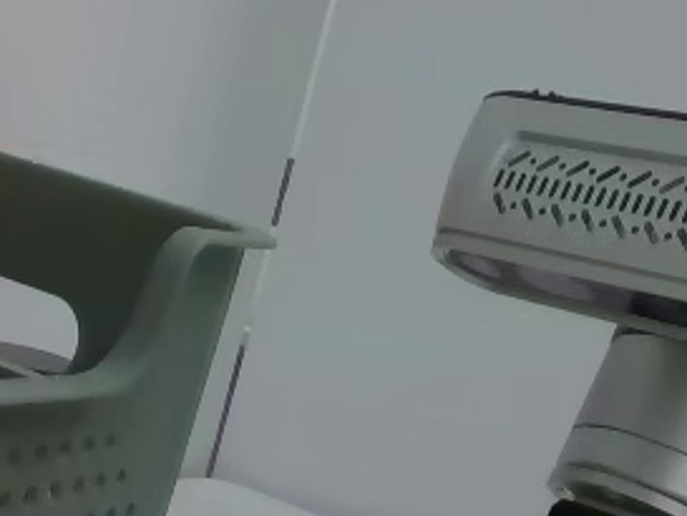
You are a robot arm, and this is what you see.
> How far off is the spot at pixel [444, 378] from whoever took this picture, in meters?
The depth is 0.920 m.
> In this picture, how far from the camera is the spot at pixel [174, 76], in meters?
Estimated at 0.810 m.
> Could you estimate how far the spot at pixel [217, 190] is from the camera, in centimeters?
Roughly 87.9 cm from the viewpoint.
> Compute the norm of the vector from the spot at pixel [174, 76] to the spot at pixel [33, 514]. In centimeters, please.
49.5 cm
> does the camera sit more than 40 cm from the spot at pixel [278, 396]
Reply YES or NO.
YES.
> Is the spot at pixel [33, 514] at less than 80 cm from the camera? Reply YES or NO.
YES.
